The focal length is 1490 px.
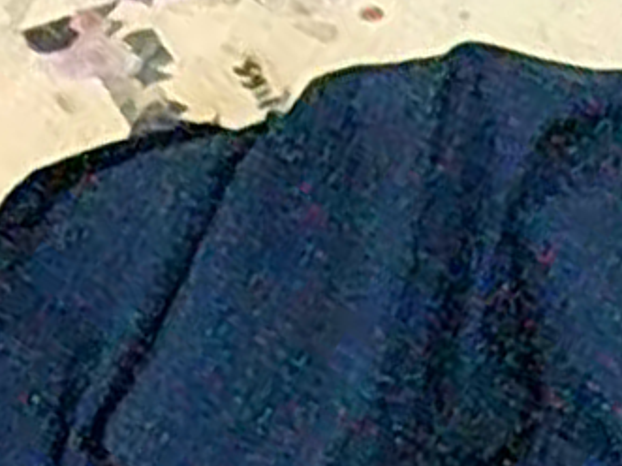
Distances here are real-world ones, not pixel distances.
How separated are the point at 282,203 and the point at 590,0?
8.49 inches

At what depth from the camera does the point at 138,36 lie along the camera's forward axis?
56.5cm

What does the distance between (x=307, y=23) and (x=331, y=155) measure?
0.16m

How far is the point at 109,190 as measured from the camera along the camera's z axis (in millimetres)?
456

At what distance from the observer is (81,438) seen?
40.6cm

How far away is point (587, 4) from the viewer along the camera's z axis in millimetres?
578

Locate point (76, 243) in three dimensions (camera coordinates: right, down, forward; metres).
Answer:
(-0.070, 0.003, 0.440)

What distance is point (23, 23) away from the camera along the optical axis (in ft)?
1.85

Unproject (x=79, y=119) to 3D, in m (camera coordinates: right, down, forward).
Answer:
(-0.084, -0.041, 0.538)

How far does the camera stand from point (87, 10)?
571 millimetres

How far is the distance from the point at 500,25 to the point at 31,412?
256 mm

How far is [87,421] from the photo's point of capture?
0.41m

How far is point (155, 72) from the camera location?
1.808 feet

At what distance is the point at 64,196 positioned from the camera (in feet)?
1.52

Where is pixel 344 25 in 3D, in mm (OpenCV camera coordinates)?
(13, -80, 574)
